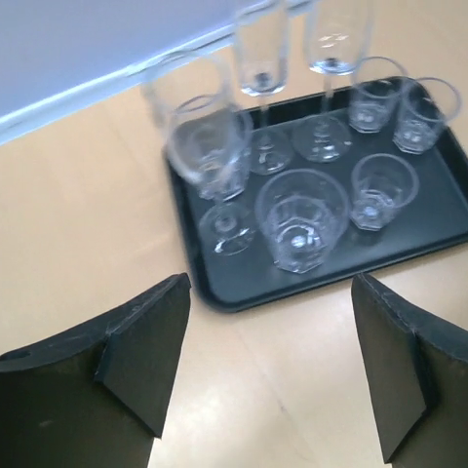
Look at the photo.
1. If motion from the short tumbler seen at column 303, row 205's position to the small tumbler seen at column 385, row 182's position continued one more equal step, would it end up to the right or left of the small tumbler seen at column 385, row 182?
Right.
2. To slide the black tray seen at column 450, row 214 away from the centre of the photo, which side of it should you push on, right or left?
Left.
3. If someone pokes the left side of the short tumbler seen at column 303, row 205 from the camera's perspective, does it slide farther or closer with respect to the small tumbler seen at column 385, row 182?
Closer.
